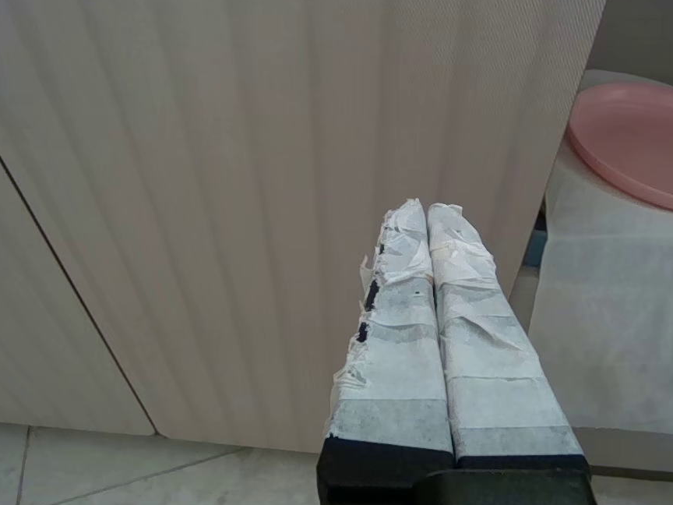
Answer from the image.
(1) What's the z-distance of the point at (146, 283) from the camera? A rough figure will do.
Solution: 48 centimetres from the camera.
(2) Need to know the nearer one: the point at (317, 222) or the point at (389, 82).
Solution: It looks like the point at (389, 82) is nearer.
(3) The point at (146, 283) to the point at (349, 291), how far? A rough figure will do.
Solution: Approximately 18 centimetres.
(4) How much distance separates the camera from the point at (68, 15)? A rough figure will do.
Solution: Its depth is about 31 centimetres.
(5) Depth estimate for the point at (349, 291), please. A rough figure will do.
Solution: Depth: 45 centimetres.
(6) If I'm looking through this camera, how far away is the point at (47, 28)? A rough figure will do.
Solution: It's roughly 32 centimetres from the lens.
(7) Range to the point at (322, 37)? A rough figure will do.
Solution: Somewhere near 30 centimetres.
